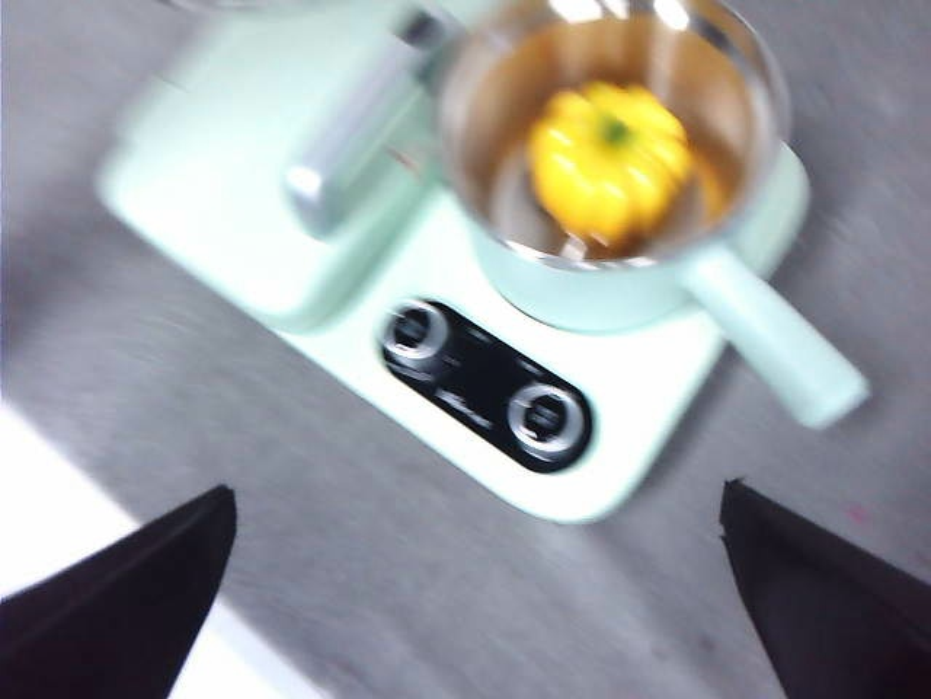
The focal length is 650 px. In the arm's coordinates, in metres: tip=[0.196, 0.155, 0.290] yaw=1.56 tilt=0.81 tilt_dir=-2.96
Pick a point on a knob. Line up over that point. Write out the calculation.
Knob: pixel (544, 414)
Spot straight below the gripper: (568, 597)
Gap right in the picture: about -0.003 m
Gap up in the picture: about 0.081 m
Picture right, in the arm's axes = (cos(yaw), sin(yaw)) = (cos(1.56), sin(1.56)) = (0.011, 1.000)
Picture up, in the arm's axes = (-sin(yaw), cos(yaw)) = (-1.000, 0.011)
Move = gap right * picture right + gap up * picture up = -0.003 * (0.011, 1.000) + 0.081 * (-1.000, 0.011) = (-0.081, -0.002) m
Target = tip + move = (0.196, 0.155) + (-0.081, -0.002) = (0.115, 0.153) m
Distance to move = sqrt((-0.081)^2 + (-0.002)^2) = 0.081 m
Already lined up (within 0.02 m)? 0.081 >= 0.02, so no
